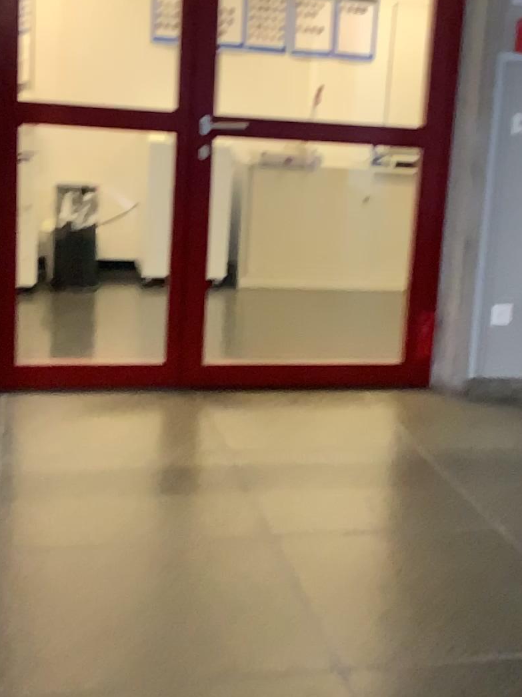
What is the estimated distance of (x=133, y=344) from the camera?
437cm

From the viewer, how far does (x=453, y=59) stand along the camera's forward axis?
411cm

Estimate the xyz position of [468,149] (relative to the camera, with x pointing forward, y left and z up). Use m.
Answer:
(4.18, -0.83, 0.80)

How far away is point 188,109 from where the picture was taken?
4.01 meters

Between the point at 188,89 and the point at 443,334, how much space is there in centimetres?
144

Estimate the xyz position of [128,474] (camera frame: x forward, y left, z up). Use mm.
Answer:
(3327, 406, -385)

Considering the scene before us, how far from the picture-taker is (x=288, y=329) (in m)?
4.71

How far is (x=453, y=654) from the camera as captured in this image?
237 centimetres

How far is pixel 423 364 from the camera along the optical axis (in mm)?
4417

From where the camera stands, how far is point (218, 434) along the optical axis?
371cm

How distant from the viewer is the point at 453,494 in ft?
10.8

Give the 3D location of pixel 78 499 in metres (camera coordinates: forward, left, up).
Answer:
(3.12, 0.52, -0.43)

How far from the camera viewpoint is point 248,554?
282 centimetres
